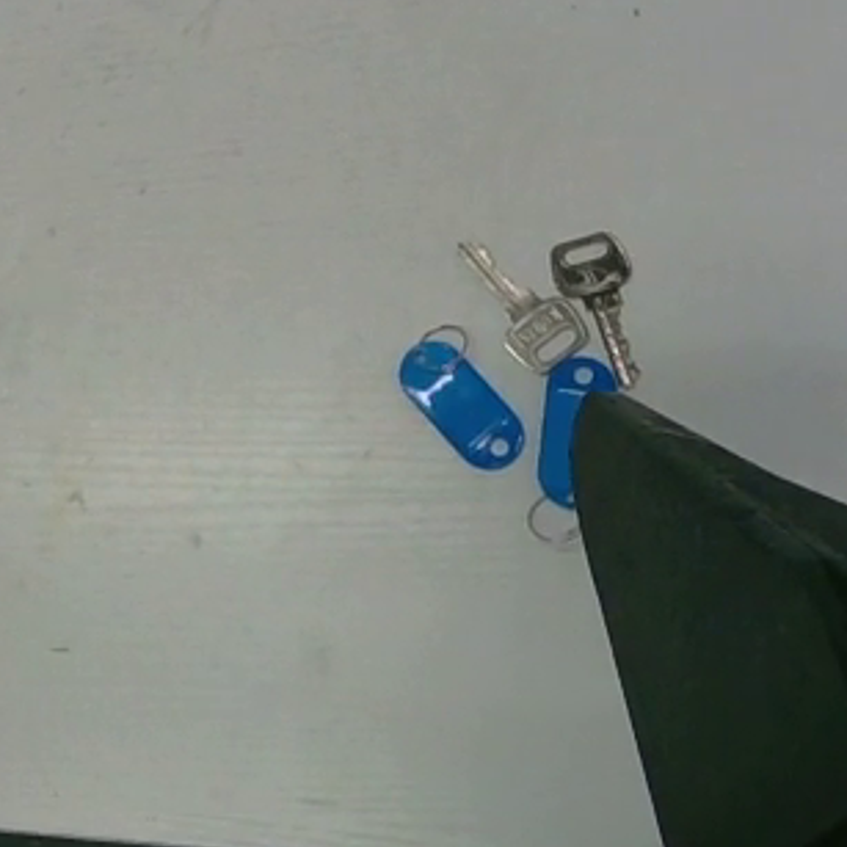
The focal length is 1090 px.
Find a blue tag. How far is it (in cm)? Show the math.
Position in the image: (442, 384)
Opposite edges: (412, 348), (511, 462)
Span in the image = √((511 - 412)² + (462 - 348)²) = 151 px
Physical span ≈ 4.9 cm
Distance from the camera = focal length × physical span / span in the image = 1090 × 4.9 / 151 = 35.4 cm
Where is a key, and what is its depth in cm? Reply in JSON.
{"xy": [547, 329], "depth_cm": 35.5}
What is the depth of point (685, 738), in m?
0.11
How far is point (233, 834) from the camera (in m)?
0.33
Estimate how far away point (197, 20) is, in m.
0.43
